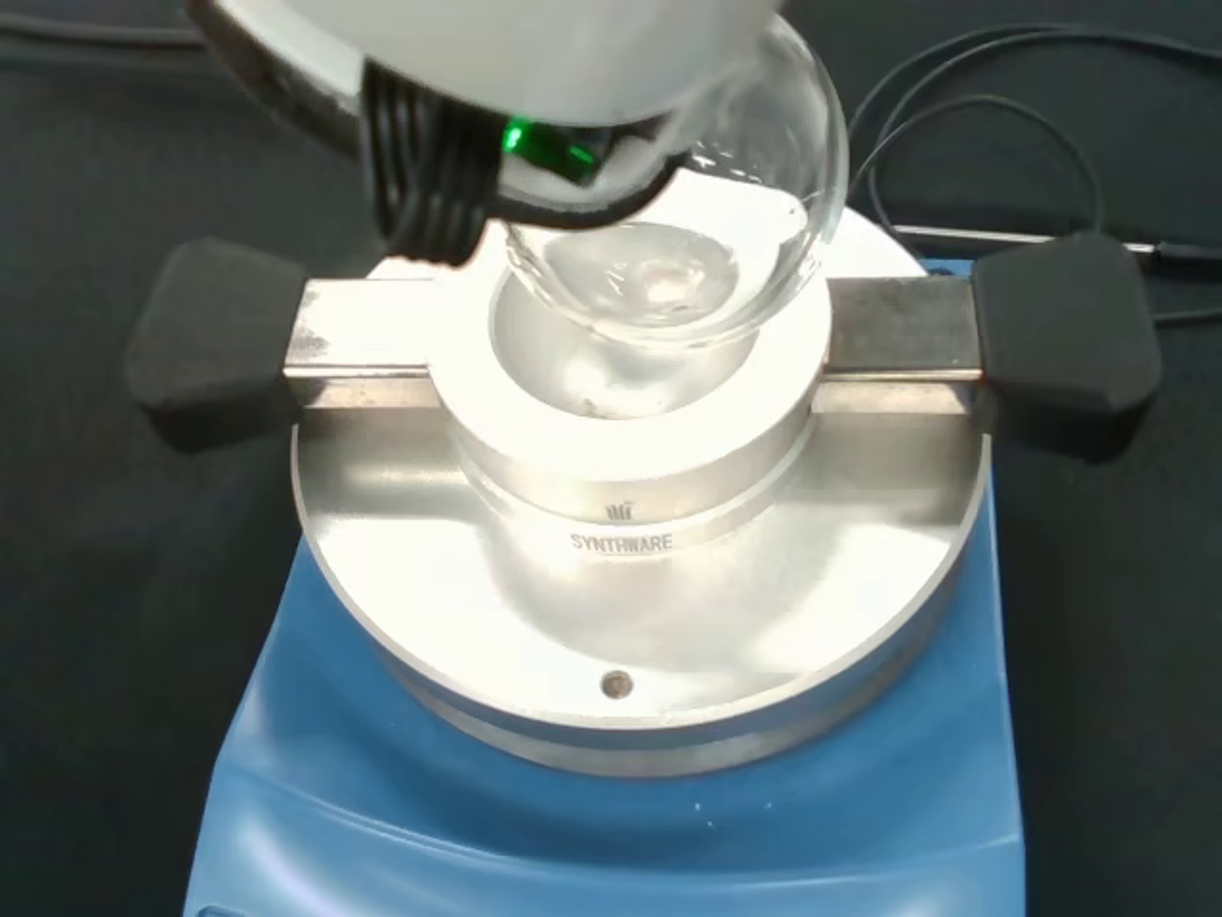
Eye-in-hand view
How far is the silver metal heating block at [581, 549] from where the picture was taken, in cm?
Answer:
around 22.2 cm
